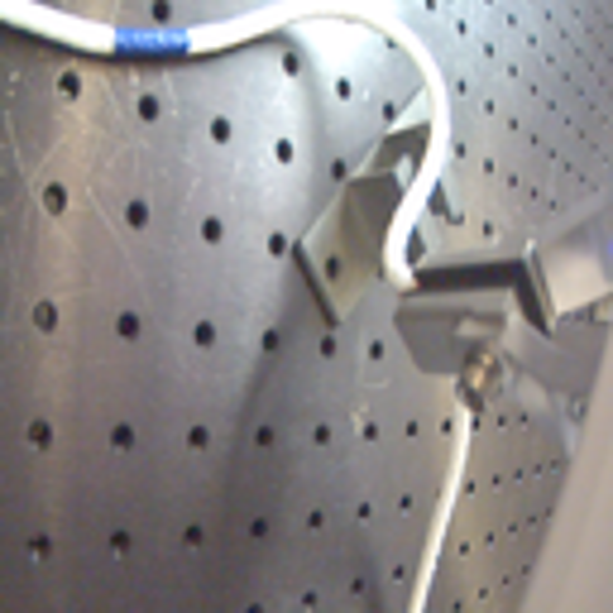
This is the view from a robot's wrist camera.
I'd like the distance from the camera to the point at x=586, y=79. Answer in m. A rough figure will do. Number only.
0.32
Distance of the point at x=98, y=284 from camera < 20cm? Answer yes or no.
Yes
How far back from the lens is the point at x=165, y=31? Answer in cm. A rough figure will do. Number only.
14
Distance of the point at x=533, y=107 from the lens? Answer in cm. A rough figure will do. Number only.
27
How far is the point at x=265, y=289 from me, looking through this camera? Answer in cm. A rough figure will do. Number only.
16
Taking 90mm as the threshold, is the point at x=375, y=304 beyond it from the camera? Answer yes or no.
Yes
